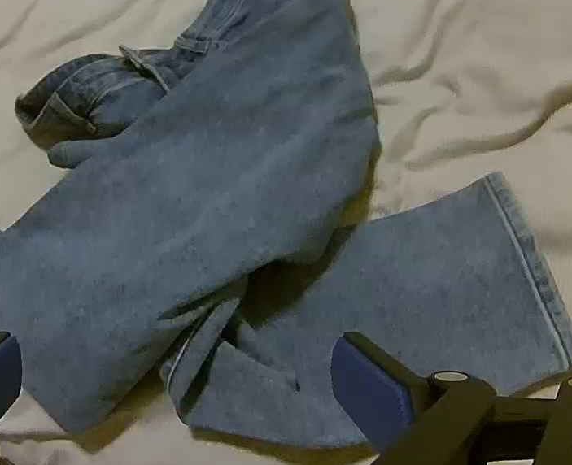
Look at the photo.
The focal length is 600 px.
Give me the direct distance from the point at (214, 52) to the jeans at (218, 223).
It comes to 19 cm.
distance camera the jeans at (218, 223)
Looks like 47 cm.
Can you estimate how far the point at (24, 248) is from the point at (499, 317)?
About 41 cm.
Depth estimate for the point at (214, 52), please.
About 56 cm from the camera.
Between the point at (399, 45) and the point at (137, 162), what's the distance?
approx 26 cm
Could you check if the point at (499, 317) is closer to the camera than 20 cm? Return a boolean.
false
how far away is the point at (182, 195) from the camera in this shot
That's 50 cm.
How far is the point at (182, 195) located from the point at (503, 46)?
Roughly 31 cm.
